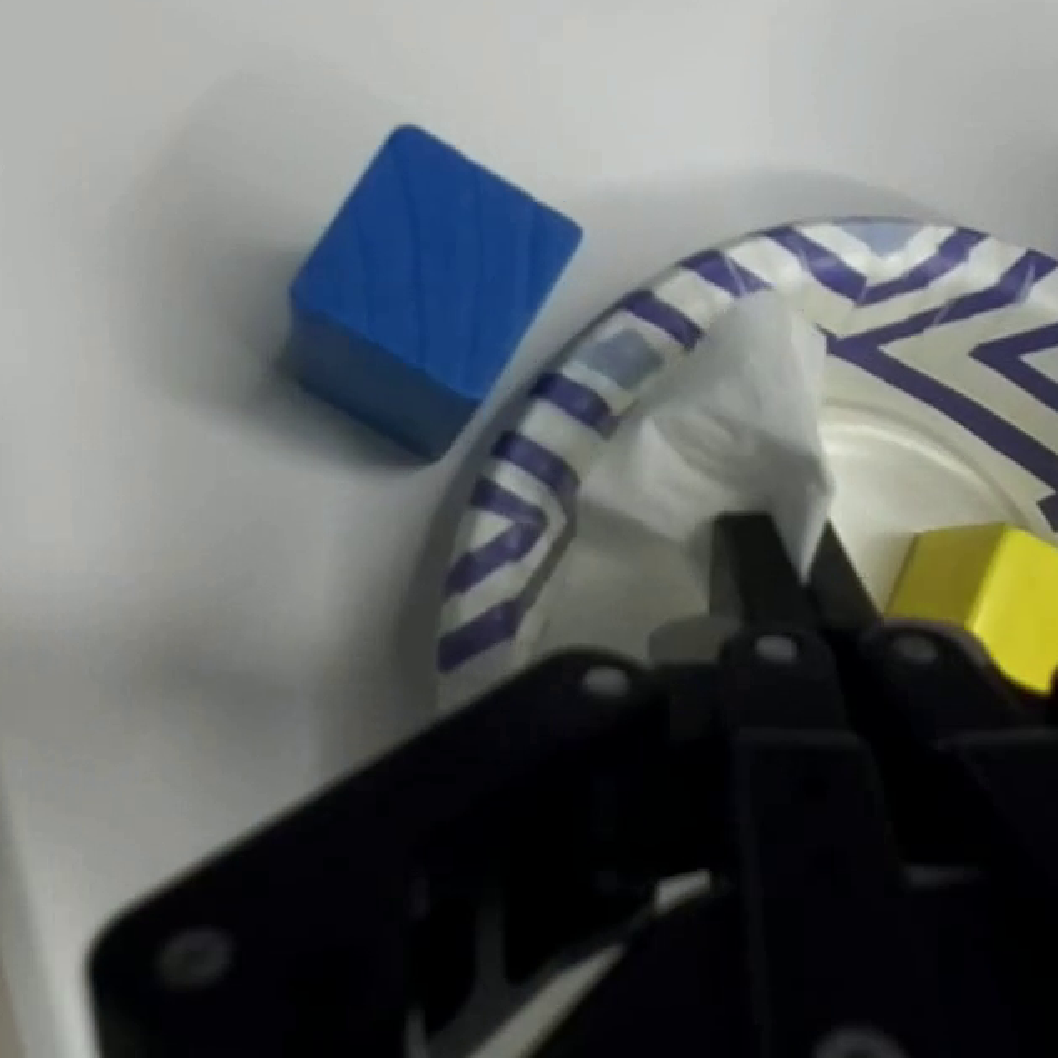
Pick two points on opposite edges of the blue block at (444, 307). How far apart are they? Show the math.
True span ≈ 3.0 cm
Endpoints: (323, 234), (513, 349)
Apparent span = √((513 − 323)² + (349 − 234)²) = 222 px
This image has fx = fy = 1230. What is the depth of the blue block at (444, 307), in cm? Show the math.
Depth = focal length × true span / apparent span = 1230 × 3.0 / 222 = 16.6 cm
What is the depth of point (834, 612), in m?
0.140
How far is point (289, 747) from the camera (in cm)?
21.8
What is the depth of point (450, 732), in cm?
11.3
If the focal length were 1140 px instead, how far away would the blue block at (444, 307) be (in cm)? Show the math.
Depth = focal length × true span / apparent span = 1140 × 3.0 / 222 = 15.4 cm
